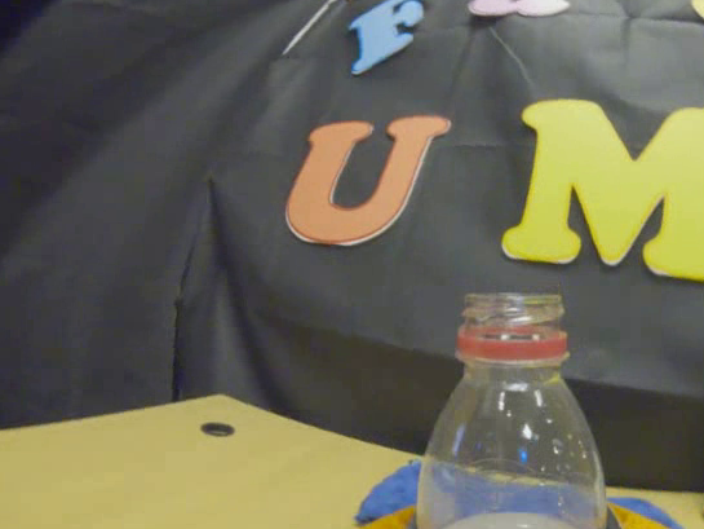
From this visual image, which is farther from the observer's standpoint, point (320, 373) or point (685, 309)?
point (320, 373)

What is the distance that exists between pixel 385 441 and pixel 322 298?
1.039 ft

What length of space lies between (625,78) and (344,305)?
0.689m

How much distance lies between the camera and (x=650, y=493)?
1.273ft

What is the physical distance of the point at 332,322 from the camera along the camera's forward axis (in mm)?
756

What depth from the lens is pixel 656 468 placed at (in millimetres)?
395

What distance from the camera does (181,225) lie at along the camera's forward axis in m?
1.050

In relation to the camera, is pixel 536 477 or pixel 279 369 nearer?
pixel 536 477

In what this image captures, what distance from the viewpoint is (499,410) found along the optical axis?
97 millimetres

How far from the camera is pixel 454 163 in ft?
2.340

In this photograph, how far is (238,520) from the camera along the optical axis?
1.083 ft

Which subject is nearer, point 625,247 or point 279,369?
point 625,247

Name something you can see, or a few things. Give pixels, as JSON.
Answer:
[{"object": "upright water bottle", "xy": [510, 498]}]

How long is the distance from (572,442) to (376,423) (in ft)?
2.099

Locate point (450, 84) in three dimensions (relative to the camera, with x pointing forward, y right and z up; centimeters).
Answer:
(79.9, 16.7, 43.8)

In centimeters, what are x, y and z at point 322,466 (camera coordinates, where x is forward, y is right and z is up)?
(50.2, -6.1, -29.6)

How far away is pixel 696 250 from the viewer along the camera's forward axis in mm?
415

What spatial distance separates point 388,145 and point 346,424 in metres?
0.618
